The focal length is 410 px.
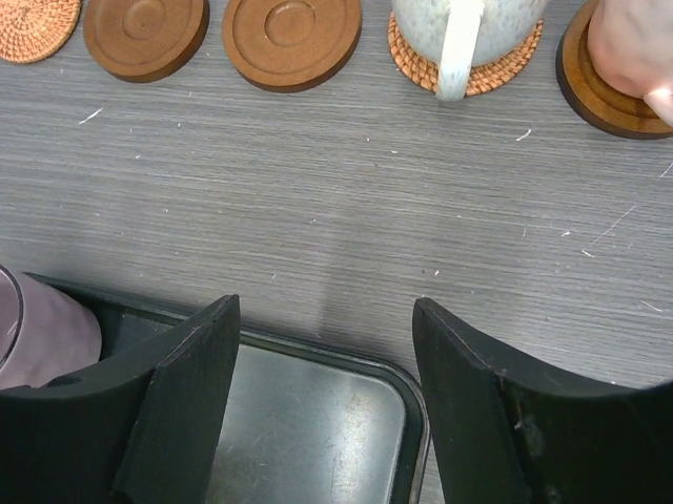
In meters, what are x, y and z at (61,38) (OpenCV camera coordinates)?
(-0.234, -0.190, 0.355)

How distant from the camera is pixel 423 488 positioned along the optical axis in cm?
26.0

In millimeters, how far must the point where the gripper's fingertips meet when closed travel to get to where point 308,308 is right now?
142

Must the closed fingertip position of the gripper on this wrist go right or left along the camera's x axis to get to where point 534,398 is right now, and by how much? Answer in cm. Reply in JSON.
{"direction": "right", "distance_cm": 3.3}

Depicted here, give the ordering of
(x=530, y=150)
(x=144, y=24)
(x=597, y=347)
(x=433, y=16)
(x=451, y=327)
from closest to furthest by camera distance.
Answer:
(x=451, y=327) < (x=433, y=16) < (x=597, y=347) < (x=530, y=150) < (x=144, y=24)

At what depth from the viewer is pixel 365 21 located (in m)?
0.313

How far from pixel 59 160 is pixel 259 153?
177 mm

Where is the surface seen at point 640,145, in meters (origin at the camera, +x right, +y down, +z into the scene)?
(0.202, -0.073, 0.266)

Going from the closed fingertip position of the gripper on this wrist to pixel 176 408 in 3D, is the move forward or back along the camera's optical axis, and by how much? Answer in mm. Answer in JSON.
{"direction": "back", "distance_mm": 59}

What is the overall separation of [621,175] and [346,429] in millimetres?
245

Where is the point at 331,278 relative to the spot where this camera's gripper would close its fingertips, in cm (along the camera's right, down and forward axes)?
(0.3, -0.2, 14.0)

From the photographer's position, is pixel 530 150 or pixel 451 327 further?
pixel 530 150

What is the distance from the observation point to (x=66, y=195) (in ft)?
1.107

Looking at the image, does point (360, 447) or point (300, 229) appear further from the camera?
point (300, 229)

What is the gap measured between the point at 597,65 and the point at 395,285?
0.190m

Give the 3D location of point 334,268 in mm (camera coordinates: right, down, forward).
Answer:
(3, 8, 290)

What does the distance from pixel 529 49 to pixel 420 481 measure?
290mm

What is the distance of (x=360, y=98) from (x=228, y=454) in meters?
0.271

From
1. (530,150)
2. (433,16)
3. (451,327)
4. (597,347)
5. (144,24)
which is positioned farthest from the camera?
(144,24)

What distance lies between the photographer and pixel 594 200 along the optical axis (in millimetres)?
267

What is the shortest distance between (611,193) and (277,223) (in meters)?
0.225

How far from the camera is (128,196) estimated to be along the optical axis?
32.7 centimetres

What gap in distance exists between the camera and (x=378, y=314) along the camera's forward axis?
280mm

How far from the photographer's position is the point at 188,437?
99 mm

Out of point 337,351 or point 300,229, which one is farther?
point 300,229

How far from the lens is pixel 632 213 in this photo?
26.1 cm

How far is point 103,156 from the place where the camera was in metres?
0.336
